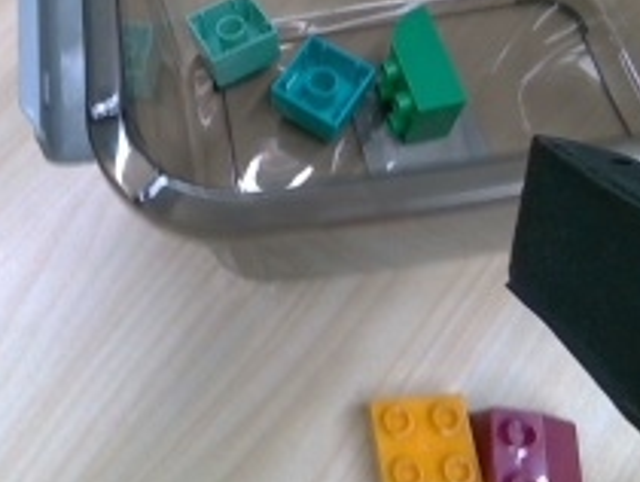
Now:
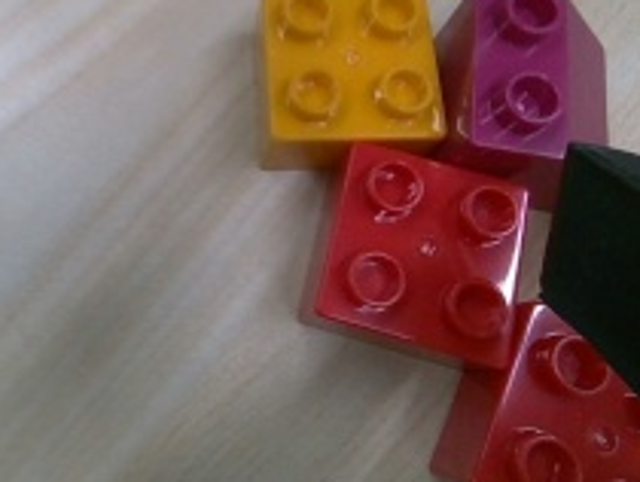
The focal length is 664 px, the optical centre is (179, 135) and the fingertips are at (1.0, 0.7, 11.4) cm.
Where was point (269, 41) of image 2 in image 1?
[378, 436]
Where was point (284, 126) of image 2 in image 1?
out of view
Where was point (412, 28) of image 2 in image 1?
[459, 429]
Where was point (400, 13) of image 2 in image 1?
[451, 419]
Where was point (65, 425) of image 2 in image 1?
out of view
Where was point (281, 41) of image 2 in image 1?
[384, 436]
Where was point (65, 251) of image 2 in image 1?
out of view
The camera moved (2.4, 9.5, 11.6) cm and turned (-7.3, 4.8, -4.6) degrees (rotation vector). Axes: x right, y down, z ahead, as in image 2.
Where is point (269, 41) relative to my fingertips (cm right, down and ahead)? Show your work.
Same point in image 1: (378, 436)
Lens distortion: small
Without the rotation = (378, 436) rotated by (7.3, -4.8, 4.6) degrees = (291, 346)
Parallax in y = 346 - 41 = 305 px
Pixels from centre = 346 - 135 = 211 px
Depth = (focal length * move down - pixels from centre * move ahead) / parallax = (664 * 9.5 - 211 * 11.6) / 305 = (6308 - 2447.6) / 305 = 3860.4 / 305 = 12.7 cm
Right of the camera = (x - centre x) * depth / focal length = (269 - 179) * 12.7 / 664 = 1.7 cm
Down from the camera = (y - centre y) * depth / focal length = (41 - 135) * 12.7 / 664 = -1.8 cm
Offset = (right, down, depth) - fingertips = (1.7, -1.8, 12.7) - (1.0, 0.7, 11.4) = (0.7, -2.5, 1.3) cm
Between the fingers? no
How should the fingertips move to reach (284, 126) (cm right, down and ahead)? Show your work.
Same point in image 1: out of view, so can't triangulate
Depth ≈ 12.0 cm
Right of the camera = (x - centre x) * depth / focal length = (284 - 179) * 12.0 / 664 = 1.9 cm
Down from the camera = (y - centre y) * depth / focal length = (126 - 135) * 12.0 / 664 = -0.2 cm
Offset = (right, down, depth) - fingertips = (1.9, -0.2, 12.0) - (1.0, 0.7, 11.4) = (0.9, -0.9, 0.6) cm
Between the fingers? maybe
